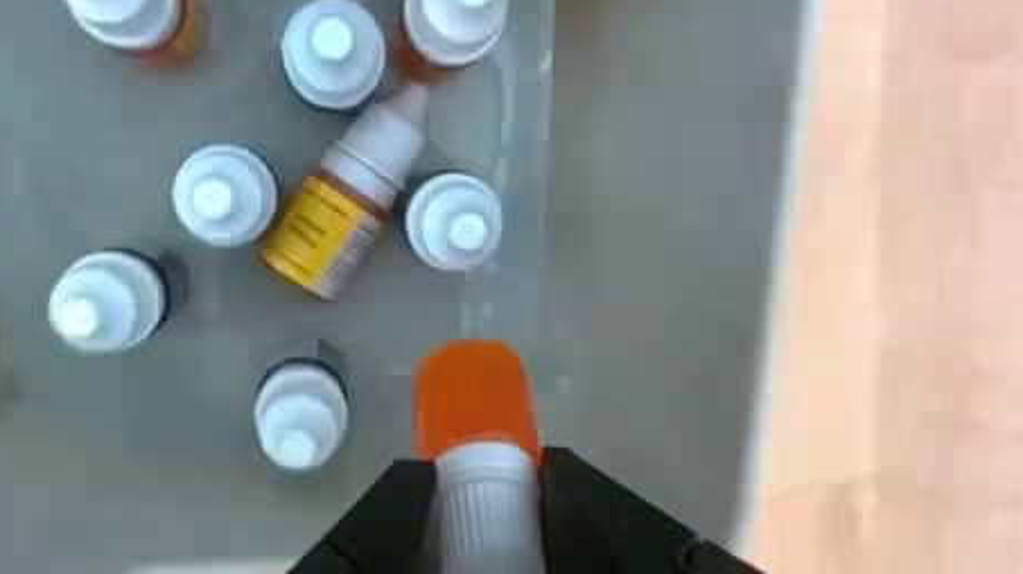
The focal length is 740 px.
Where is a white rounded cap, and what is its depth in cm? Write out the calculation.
Pixel: (452, 209)
Edges: (453, 172), (453, 270)
Apparent size = 270 - 172 = 98 px
Physical size ≈ 1.9 cm
Depth = focal length · physical size / apparent size = 740 · 1.9 / 98 = 14.3 cm
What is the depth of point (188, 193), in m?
0.121
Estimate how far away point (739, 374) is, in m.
0.103
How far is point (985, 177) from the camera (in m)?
0.183
